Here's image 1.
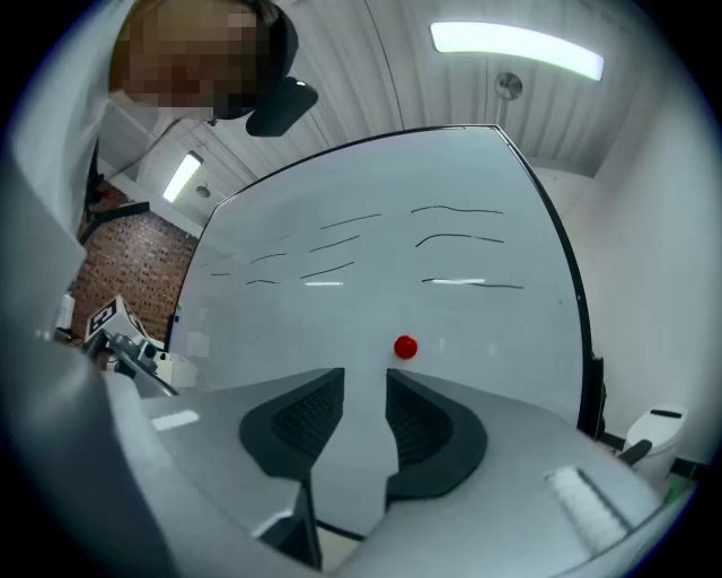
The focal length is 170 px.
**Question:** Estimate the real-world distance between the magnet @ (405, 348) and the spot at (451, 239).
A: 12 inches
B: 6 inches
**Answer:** B

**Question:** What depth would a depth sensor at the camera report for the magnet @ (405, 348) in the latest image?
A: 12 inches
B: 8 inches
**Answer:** B

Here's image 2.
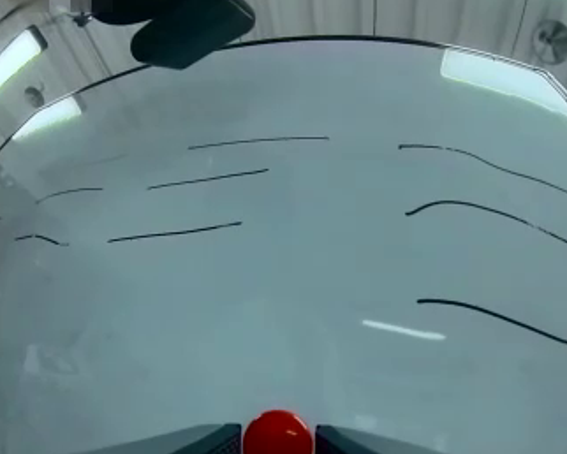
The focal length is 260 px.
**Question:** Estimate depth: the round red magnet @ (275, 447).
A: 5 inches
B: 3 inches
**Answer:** B

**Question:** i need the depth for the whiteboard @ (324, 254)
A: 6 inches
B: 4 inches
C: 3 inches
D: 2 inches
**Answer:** A

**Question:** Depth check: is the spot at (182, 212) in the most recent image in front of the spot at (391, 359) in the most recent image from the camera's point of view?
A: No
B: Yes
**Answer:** A

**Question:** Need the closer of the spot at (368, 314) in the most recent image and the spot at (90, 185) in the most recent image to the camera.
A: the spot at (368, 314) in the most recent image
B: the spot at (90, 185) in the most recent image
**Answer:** A

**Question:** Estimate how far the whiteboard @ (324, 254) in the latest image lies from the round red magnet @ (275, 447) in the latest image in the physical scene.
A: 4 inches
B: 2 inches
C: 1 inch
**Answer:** A

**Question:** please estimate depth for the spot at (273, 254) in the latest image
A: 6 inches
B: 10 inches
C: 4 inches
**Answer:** A

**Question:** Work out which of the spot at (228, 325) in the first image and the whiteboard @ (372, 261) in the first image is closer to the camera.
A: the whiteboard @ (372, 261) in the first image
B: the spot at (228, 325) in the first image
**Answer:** A

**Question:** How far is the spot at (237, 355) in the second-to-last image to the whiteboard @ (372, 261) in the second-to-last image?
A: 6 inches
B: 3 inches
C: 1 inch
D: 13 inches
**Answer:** D

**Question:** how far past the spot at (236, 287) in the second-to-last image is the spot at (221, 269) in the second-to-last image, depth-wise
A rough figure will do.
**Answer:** 2 inches

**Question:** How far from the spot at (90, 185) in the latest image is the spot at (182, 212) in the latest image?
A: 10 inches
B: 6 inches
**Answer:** B

